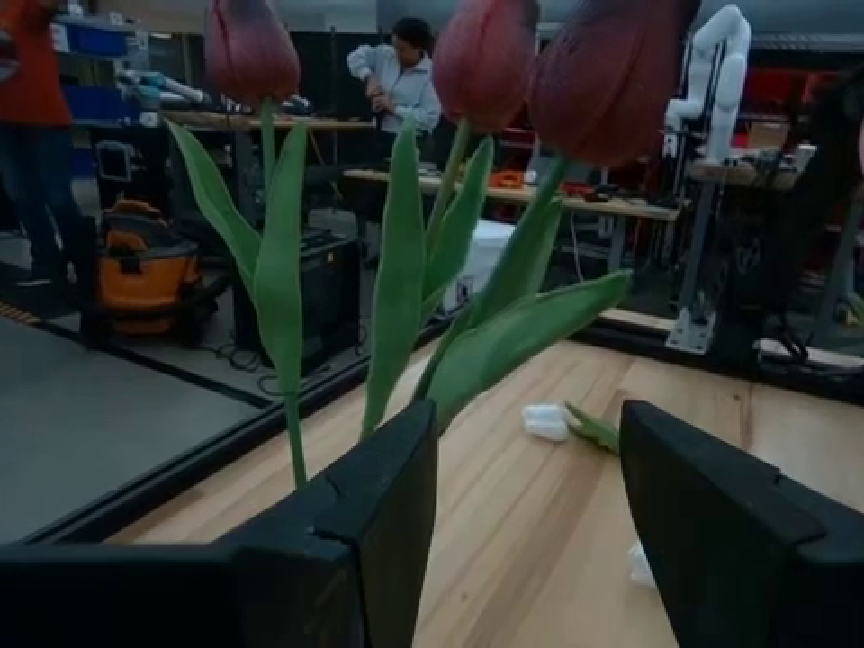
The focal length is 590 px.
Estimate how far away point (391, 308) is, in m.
0.182
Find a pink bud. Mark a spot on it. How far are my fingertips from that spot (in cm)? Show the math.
Where the fingertips would meet: at (534, 431), depth ≈ 11.0 cm
Pink bud: at (251, 54), depth ≈ 21.8 cm
Forward = object depth - fingertip depth = 21.8 - 11.0 = 10.8 cm
Right of the fingertips ≈ -9.6 cm
Down from the fingertips ≈ -12.2 cm
Total distance = sqrt(forward^2 + right^2 + down^2) = sqrt(10.8^2 + (-9.6)^2 + (-12.2)^2) = 18.9 cm
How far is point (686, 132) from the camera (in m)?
2.562
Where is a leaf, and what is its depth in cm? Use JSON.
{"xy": [490, 350], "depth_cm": 14.2}
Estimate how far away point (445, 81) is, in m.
0.161
